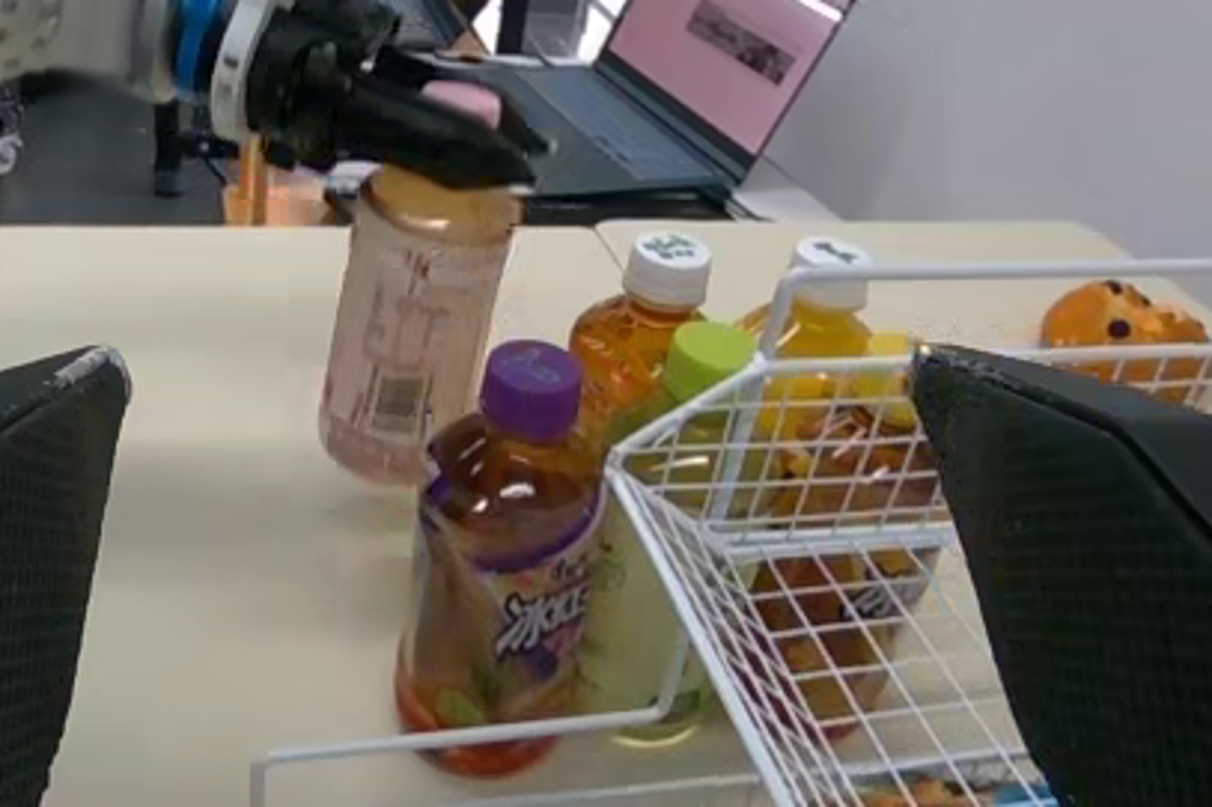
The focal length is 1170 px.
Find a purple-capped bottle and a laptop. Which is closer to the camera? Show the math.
Purple-capped bottle: at (507, 507), depth ≈ 34.8 cm
Laptop: at (719, 40), depth ≈ 122.6 cm
Compare the depths: 34.8 < 122.6
Closer: purple-capped bottle
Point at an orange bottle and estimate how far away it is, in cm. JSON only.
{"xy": [620, 337], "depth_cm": 42.8}
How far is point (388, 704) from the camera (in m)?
0.424
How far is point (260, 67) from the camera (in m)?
0.395
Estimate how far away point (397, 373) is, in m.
0.439
